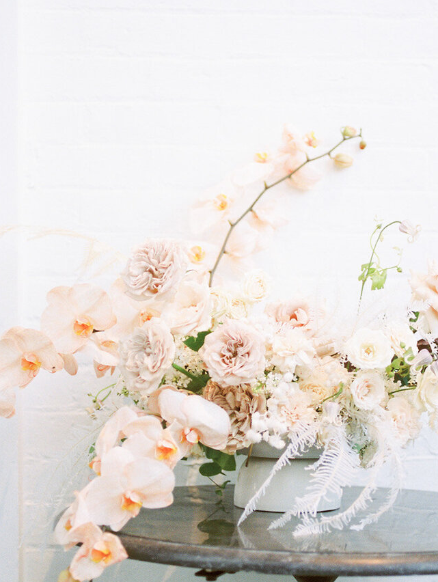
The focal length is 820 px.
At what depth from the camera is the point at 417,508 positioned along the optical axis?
4.11ft

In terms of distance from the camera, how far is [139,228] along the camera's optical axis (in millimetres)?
1492

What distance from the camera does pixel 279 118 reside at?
4.90 feet

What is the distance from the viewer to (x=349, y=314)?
144 cm

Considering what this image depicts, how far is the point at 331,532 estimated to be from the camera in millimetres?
1101

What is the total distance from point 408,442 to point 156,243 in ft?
1.44

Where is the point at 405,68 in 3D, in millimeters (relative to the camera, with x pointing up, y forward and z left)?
(414, 1496, -347)

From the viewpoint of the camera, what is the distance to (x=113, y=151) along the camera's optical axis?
1.49 meters

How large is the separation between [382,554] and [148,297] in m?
0.43

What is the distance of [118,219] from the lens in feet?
4.90

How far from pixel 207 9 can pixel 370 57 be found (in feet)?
1.03

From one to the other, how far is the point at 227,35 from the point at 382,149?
35cm

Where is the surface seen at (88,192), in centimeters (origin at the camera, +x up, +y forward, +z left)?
(18, 149, 23)

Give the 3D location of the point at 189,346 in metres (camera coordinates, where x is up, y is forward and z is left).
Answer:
(-0.08, 1.16, 0.04)

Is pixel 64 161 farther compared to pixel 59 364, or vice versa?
pixel 64 161

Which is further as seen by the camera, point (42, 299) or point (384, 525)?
point (42, 299)

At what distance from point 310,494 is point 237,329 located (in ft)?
0.83

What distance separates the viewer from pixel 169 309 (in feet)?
3.73

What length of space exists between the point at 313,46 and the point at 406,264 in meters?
0.44

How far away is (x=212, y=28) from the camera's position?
4.88 ft

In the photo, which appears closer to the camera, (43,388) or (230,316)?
(230,316)
